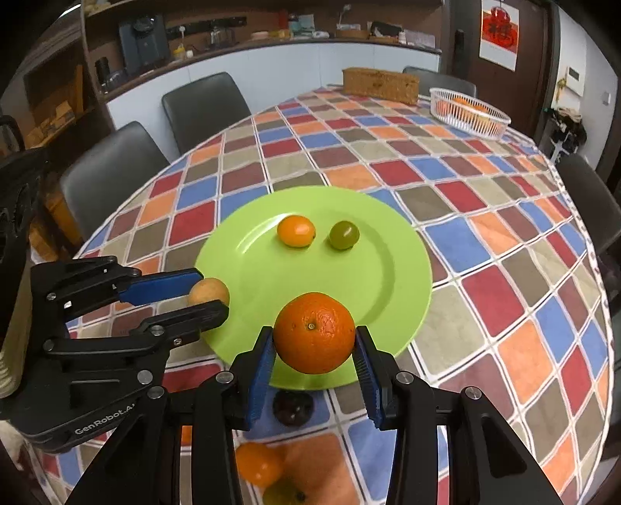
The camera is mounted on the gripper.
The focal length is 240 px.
Is point (197, 295) at a shallower depth than point (178, 389)?
a) No
b) Yes
b) Yes

Camera-to-point (256, 347) range?
a) 9.9 cm
b) 4.7 cm
a) 9.9 cm

Which is the closer of the two, point (447, 115) or point (418, 172)?
a) point (447, 115)
b) point (418, 172)
b) point (418, 172)

Given point (338, 401) and point (275, 239), return the one closer to the camera.
a) point (338, 401)
b) point (275, 239)
a) point (338, 401)

Say how far point (275, 239) is from point (178, 389).
a) 31.6 cm
b) 17.2 cm
b) 17.2 cm

